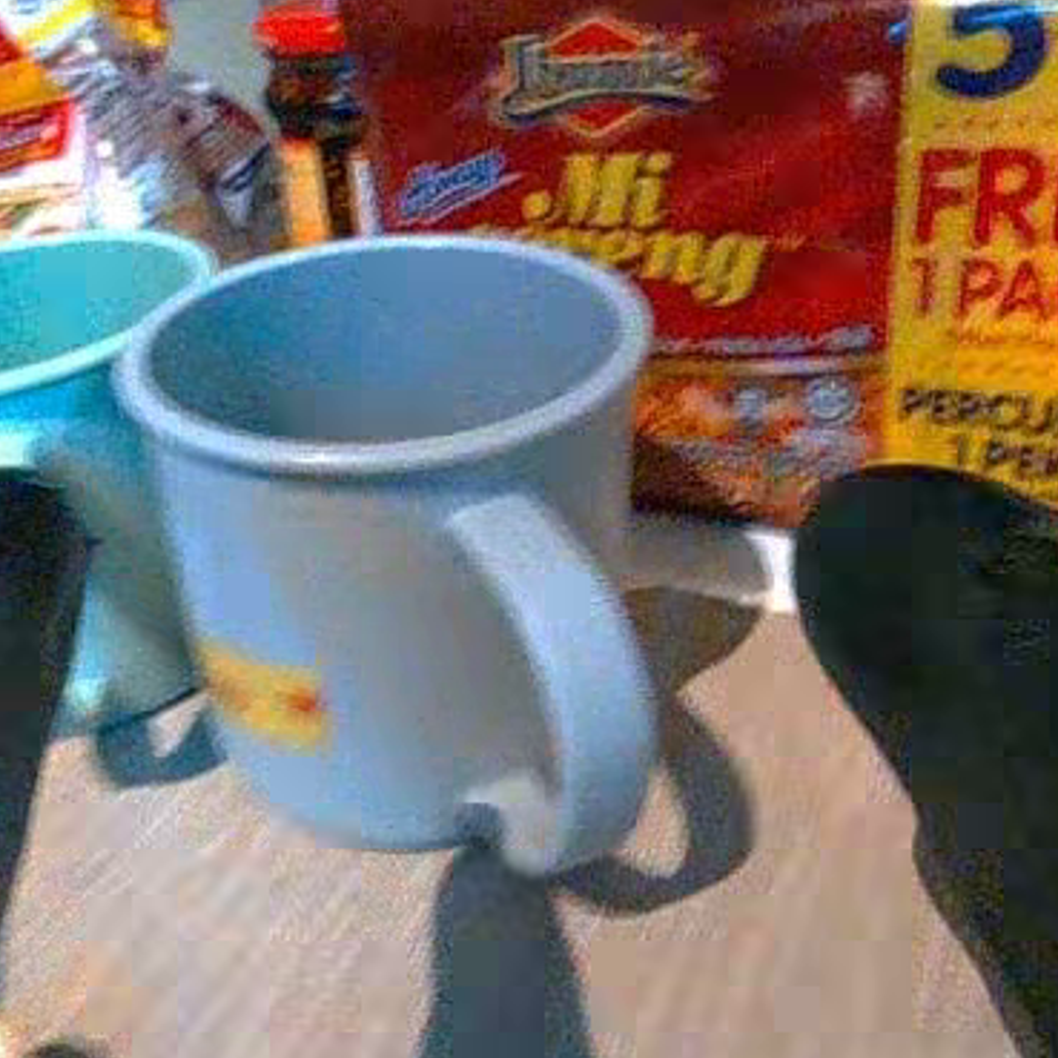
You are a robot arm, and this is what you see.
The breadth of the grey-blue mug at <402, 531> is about 7 cm.
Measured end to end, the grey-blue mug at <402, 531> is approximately 11 cm.
